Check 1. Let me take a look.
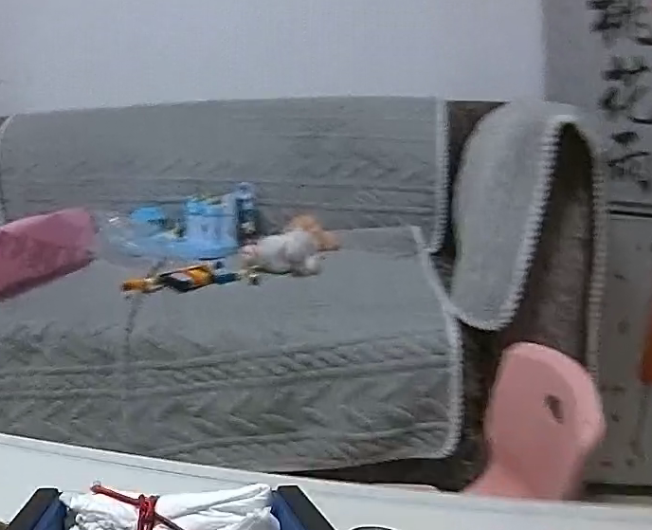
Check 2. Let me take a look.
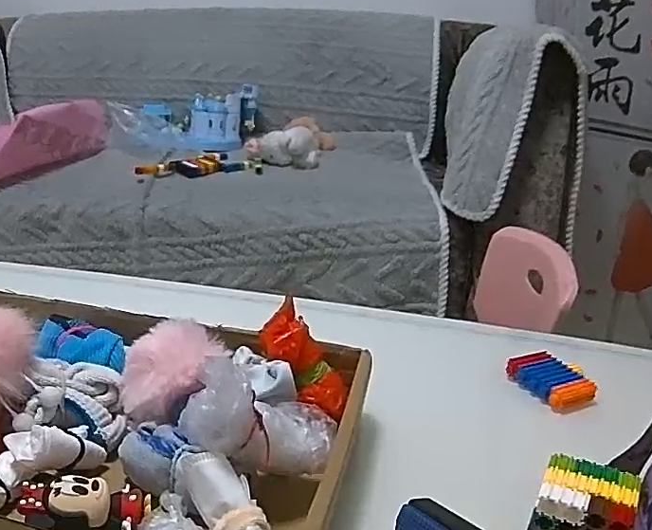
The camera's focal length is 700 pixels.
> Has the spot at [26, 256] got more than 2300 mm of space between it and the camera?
no
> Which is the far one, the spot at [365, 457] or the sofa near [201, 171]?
Farther: the sofa near [201, 171]
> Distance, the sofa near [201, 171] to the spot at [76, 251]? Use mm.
Estimated: 299 mm.
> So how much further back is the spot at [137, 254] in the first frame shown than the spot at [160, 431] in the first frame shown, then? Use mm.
Roughly 273 mm.
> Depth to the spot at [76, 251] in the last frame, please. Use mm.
It's roughly 1331 mm from the lens.
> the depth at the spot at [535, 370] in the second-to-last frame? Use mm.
Estimated at 846 mm.
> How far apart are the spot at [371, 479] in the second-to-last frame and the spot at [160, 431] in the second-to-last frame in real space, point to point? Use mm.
It comes to 384 mm.
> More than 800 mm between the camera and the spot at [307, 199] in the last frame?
yes
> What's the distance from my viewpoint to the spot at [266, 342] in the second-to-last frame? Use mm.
The depth is 1169 mm.
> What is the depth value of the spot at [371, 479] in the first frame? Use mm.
Depth: 1192 mm.
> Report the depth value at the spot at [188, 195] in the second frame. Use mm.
The camera is 1351 mm from the spot at [188, 195] in the second frame.
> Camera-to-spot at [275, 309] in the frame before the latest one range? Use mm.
Roughly 1244 mm.
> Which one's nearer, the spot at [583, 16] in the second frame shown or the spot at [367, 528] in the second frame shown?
Looks like the spot at [367, 528] in the second frame shown.
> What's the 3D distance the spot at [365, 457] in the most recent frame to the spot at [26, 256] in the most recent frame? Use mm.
About 1119 mm.
